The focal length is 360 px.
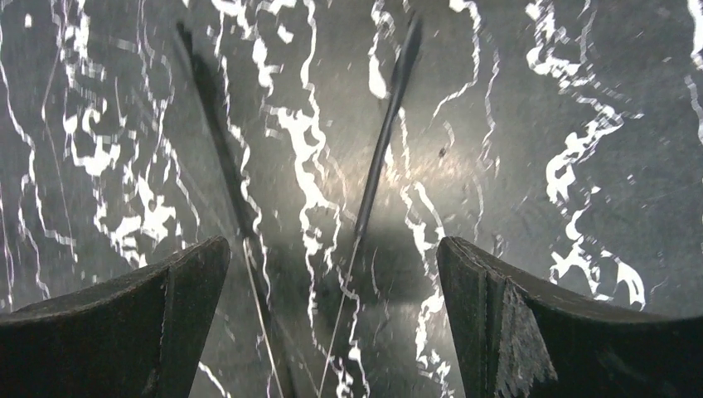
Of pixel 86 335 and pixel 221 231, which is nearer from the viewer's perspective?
pixel 86 335

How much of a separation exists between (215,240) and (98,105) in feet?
0.521

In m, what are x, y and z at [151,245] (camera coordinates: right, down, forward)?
(-0.124, 0.026, 0.220)

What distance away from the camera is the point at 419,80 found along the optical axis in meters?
0.220

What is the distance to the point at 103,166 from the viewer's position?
0.223m

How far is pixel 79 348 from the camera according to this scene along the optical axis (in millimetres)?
66

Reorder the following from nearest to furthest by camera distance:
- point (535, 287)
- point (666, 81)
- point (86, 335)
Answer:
point (86, 335)
point (535, 287)
point (666, 81)

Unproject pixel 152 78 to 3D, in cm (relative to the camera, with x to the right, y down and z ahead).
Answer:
(-12.6, -7.8, 22.4)

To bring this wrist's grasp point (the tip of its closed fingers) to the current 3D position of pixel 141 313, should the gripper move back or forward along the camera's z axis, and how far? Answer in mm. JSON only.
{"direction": "back", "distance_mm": 63}

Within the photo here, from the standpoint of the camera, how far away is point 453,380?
0.694 ft

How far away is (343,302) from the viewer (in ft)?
0.707

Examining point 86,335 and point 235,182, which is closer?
point 86,335

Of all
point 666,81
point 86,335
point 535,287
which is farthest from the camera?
point 666,81

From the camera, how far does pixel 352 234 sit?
0.217 m

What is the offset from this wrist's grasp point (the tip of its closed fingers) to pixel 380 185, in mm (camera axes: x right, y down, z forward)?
(25, -28, 69)

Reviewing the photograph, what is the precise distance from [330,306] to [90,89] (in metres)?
0.203

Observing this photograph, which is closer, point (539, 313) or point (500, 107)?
point (539, 313)

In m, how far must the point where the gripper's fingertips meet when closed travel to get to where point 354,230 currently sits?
0.069

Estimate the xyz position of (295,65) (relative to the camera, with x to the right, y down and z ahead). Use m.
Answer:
(-0.035, -0.085, 0.223)

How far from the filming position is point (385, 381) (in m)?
0.212

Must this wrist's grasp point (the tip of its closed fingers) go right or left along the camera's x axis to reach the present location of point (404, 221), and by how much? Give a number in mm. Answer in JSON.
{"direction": "right", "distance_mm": 40}

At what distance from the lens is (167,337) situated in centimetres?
9.9

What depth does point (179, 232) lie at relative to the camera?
0.220 m

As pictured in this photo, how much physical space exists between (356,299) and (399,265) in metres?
0.033

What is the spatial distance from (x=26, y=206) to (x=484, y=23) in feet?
1.009

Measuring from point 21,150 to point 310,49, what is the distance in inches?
7.60

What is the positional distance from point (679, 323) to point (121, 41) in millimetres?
286
